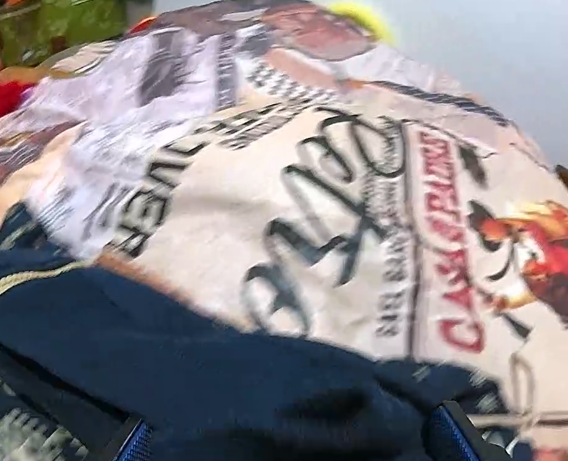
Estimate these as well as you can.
From the camera, how far is the green box at (57, 20), in inches? A rough figure will do. Tell me briefly. Answer: Around 44 inches.
what depth is the spot at (541, 354) at
In inches, please. A rough figure will do. Tell me briefly. Answer: 9 inches from the camera.
need distance the green box at (57, 20) to the spot at (315, 98)
In inches, please. A rough figure will do. Tell me briefly. Answer: Best guess: 51 inches.
Distance of the spot at (530, 359) from the lens, in inches? A rough figure will do. Answer in a sentence. Answer: The depth is 9 inches.
which one closer to camera, the spot at (315, 98) or the spot at (120, 156)? Answer in a sentence. Answer: The spot at (120, 156) is closer.
Compared with the spot at (533, 131), is the spot at (153, 123) farther from the camera? Write 1 for yes and 0 for no. Answer: 0
If you measured straight from the spot at (533, 131) to the spot at (153, 123) with a ruler, what would you get, in inches? A rough figure will do. Tell me briefly. Answer: 52 inches
